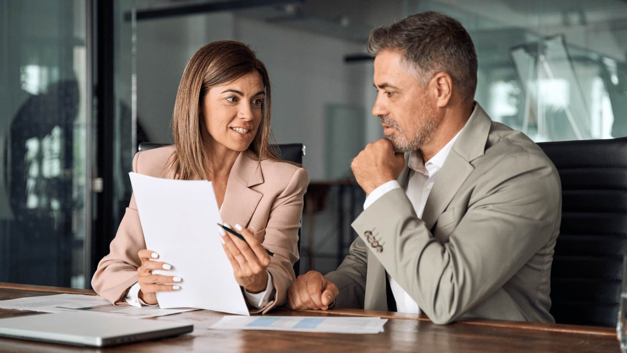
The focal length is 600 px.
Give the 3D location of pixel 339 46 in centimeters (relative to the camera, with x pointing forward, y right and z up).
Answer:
(972, 41, 209)

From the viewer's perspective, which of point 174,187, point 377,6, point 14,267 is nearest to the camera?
point 174,187

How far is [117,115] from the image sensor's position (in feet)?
11.5

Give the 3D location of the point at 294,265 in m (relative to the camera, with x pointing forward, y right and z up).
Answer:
(1.70, -0.05, -0.25)

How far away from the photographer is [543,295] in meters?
1.30

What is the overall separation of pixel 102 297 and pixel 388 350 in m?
0.79

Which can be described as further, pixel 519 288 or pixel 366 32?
pixel 366 32

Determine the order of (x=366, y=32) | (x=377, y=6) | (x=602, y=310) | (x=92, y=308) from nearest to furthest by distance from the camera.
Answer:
(x=92, y=308) → (x=602, y=310) → (x=377, y=6) → (x=366, y=32)

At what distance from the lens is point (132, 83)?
3555 millimetres

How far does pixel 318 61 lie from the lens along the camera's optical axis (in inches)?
370

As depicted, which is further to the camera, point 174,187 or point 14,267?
point 14,267

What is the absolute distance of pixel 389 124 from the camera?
141 cm

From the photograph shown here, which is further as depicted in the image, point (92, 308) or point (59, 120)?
point (59, 120)

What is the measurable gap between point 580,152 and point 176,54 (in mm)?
6328

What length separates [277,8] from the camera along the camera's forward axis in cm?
763

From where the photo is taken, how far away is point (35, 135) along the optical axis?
126 inches

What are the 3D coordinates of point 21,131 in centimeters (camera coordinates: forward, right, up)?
(316, -152, 23)

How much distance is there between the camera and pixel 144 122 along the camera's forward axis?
6797 millimetres

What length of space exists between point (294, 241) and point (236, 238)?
17.5 inches

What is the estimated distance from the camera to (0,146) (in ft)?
10.2

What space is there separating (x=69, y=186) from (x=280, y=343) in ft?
9.08

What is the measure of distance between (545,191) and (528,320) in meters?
0.27

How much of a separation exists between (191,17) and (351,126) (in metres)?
3.46
